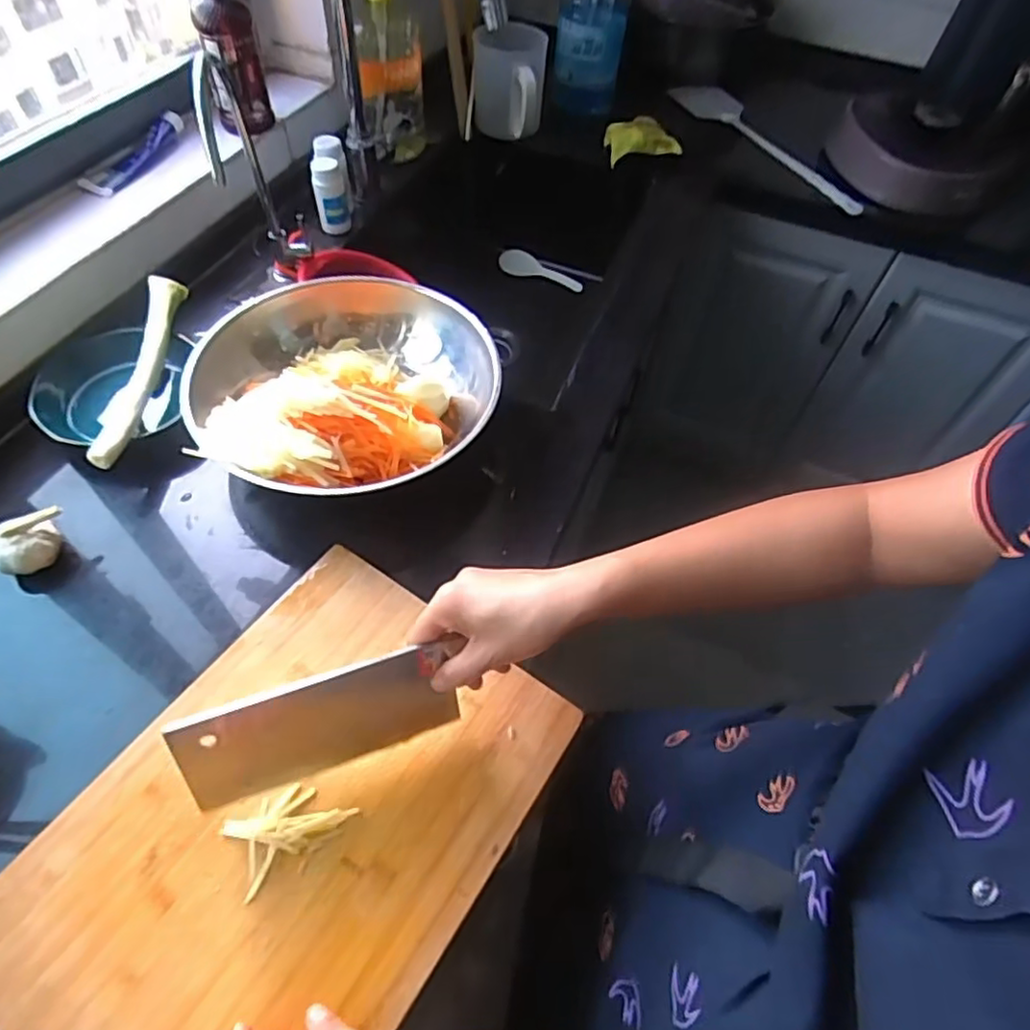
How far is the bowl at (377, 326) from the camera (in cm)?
65.5
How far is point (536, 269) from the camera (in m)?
1.198
